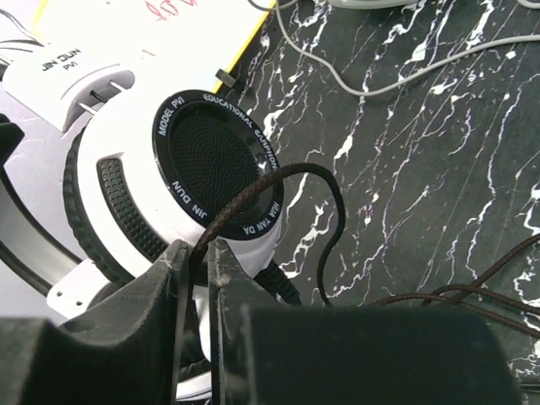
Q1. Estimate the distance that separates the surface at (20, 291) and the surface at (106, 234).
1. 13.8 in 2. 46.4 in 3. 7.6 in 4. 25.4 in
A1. 4. 25.4 in

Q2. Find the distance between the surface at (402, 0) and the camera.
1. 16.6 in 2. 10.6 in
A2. 1. 16.6 in

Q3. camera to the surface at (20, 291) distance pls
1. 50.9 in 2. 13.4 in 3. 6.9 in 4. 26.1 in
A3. 4. 26.1 in

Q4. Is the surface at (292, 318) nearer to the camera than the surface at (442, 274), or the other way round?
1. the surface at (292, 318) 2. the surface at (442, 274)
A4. 1. the surface at (292, 318)

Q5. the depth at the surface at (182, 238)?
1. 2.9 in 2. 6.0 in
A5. 2. 6.0 in

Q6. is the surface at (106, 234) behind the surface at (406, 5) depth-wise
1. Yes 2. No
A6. 2. No

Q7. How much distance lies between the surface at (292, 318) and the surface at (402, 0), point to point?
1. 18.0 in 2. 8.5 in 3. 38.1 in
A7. 1. 18.0 in

